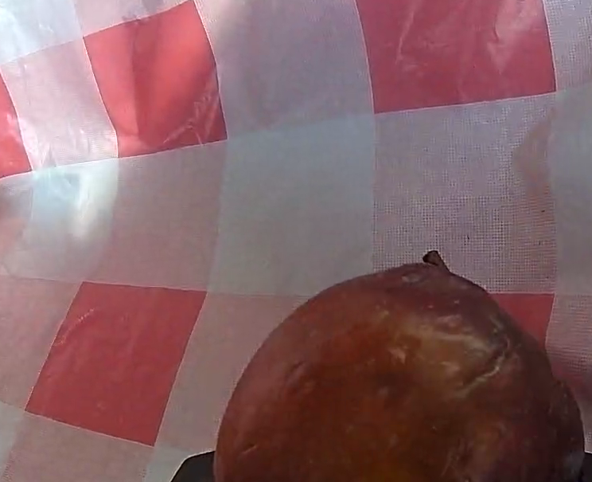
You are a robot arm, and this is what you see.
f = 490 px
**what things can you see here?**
a round fruit and a checked cloth

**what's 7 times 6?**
42

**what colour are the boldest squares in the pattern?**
red

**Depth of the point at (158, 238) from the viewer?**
18.0 centimetres

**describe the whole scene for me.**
a round, brownish-red fruit with a short stem sits at the bottom of the view, partly cut off by the edge. behind it is a shiny checked covering with red, pale and greyish squares. there's a bit of something dark at the bottom, next to the fruit.

